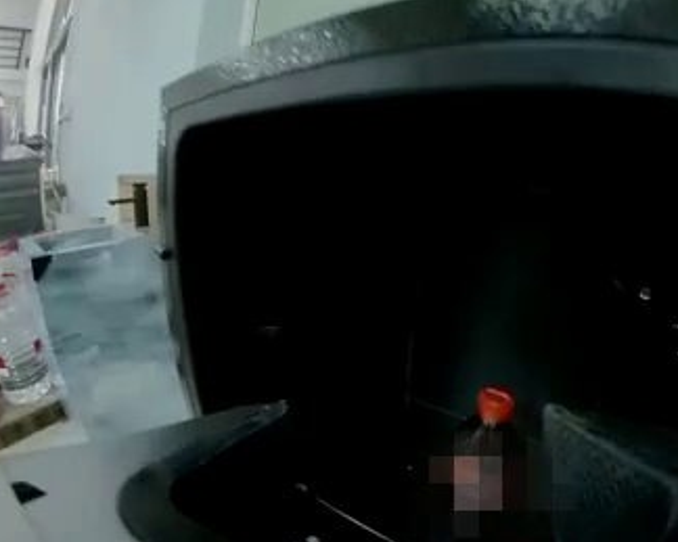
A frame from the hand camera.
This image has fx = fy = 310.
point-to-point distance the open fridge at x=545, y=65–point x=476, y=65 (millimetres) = 21
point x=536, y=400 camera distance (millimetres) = 349
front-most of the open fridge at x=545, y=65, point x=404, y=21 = open fridge at x=545, y=65
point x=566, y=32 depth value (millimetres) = 58
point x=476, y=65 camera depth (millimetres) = 77
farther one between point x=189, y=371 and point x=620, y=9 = point x=189, y=371
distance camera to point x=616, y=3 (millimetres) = 46
